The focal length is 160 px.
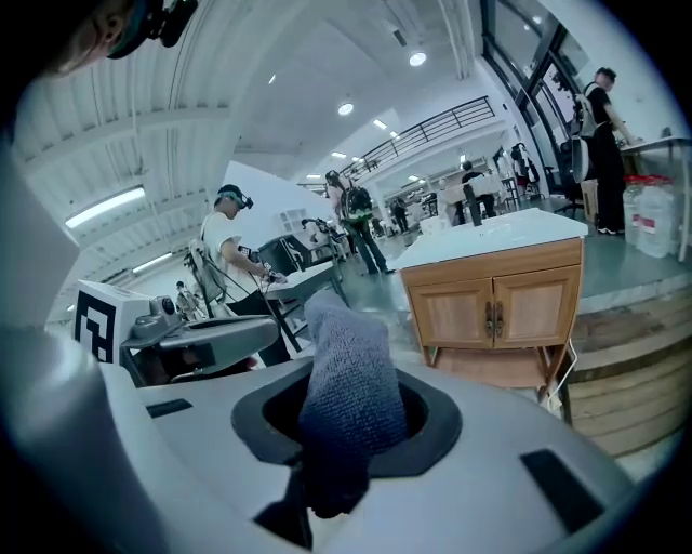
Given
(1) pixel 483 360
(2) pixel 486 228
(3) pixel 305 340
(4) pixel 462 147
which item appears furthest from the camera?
(4) pixel 462 147

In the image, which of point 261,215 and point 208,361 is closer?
point 208,361

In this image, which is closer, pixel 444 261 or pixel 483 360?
pixel 444 261

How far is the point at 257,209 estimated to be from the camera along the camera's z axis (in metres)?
3.440

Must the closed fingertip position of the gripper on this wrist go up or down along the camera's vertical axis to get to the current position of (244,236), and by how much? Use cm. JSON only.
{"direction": "up", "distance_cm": 92.9}

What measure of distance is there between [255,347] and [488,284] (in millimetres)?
565

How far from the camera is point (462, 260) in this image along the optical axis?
1.380 ft

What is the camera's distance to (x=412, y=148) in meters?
4.589

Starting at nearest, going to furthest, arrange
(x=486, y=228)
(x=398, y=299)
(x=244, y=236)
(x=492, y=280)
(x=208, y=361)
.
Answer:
(x=208, y=361) < (x=492, y=280) < (x=486, y=228) < (x=398, y=299) < (x=244, y=236)

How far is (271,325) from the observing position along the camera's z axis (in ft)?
0.455

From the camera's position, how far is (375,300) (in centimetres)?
152.1

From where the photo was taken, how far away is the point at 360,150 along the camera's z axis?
5.514 meters

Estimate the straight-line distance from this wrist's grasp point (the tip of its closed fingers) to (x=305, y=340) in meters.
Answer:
1.769

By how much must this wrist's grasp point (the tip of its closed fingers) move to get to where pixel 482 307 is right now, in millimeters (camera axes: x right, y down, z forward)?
(439, 46, 321)

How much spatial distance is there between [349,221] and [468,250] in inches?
66.48

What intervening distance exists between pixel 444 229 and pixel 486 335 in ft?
1.597

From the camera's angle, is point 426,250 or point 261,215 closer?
point 426,250

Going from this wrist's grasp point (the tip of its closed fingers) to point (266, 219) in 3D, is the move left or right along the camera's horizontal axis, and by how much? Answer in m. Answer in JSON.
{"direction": "left", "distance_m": 1.904}

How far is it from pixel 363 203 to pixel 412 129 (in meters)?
5.241

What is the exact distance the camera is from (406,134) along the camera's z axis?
4451 mm

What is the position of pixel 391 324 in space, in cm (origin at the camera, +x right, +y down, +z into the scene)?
(35.2, 37.0, 122.7)

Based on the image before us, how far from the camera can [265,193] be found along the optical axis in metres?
3.623

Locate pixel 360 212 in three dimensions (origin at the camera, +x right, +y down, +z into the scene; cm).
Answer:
(16.2, -76.0, 185.7)

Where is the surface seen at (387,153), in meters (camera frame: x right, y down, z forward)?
(1.513, -4.599, 5.139)

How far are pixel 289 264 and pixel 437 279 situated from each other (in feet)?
7.963

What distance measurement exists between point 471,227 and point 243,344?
2.791ft

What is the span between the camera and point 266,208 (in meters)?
3.585
